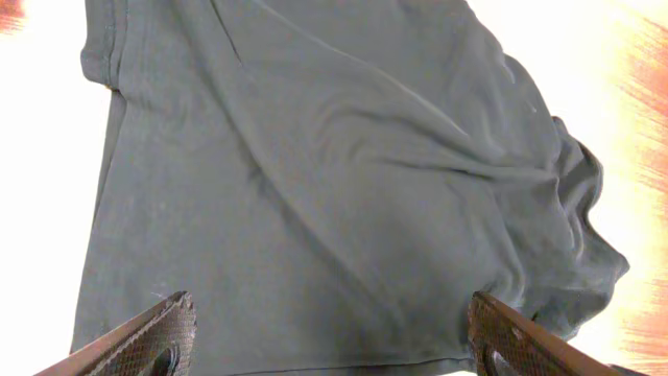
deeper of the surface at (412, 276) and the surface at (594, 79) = The surface at (594, 79).
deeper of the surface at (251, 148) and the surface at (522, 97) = The surface at (522, 97).
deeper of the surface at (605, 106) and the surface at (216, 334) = The surface at (605, 106).
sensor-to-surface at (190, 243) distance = 280 mm.
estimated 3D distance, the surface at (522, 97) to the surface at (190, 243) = 409 mm.
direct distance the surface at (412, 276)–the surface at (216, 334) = 198 mm.
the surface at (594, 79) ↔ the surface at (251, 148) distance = 480 mm.
